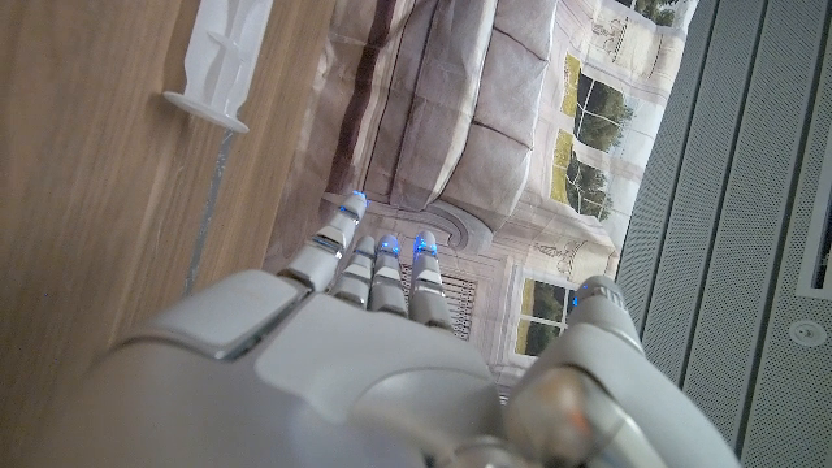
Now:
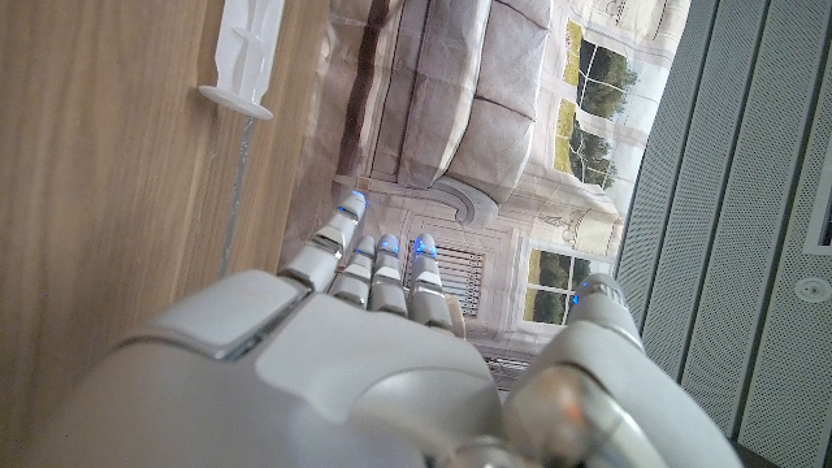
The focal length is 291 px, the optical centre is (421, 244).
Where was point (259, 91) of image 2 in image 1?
[234, 102]
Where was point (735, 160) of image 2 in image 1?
[726, 198]
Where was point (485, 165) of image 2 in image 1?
[481, 191]
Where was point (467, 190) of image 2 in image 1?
[461, 215]
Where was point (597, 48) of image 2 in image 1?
[594, 82]
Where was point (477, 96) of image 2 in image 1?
[475, 122]
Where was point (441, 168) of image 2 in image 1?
[435, 191]
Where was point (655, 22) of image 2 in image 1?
[651, 61]
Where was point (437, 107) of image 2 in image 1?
[434, 130]
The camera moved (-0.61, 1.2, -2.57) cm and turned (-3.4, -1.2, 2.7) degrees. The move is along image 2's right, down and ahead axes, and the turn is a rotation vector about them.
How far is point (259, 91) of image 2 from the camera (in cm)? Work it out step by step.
In image 1: (234, 102)
Lens distortion: small, but non-square pixels can throw off triangulation
Depth by eye ≈ 24.6 cm
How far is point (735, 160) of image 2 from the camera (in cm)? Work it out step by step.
In image 1: (726, 198)
Lens distortion: small
Corrected for the turn = (726, 198) rotated by (3.4, 1.2, -2.7) degrees = (740, 164)
Parallax in x = 740 - 735 = 5 px, too small to triangulate
Depth by eye ≈ 116.9 cm
